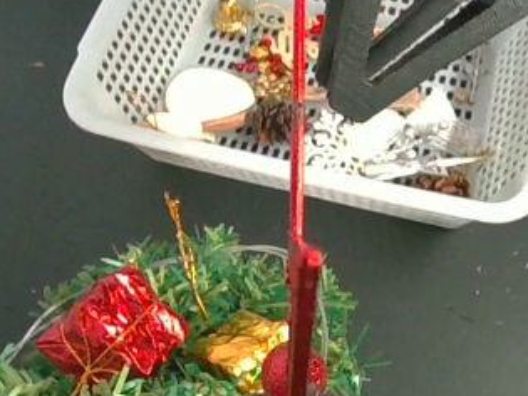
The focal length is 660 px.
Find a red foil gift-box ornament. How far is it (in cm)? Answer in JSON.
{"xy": [118, 329], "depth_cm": 22.1}
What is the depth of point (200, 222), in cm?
54.2
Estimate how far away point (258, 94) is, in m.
0.581
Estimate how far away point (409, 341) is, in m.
0.494
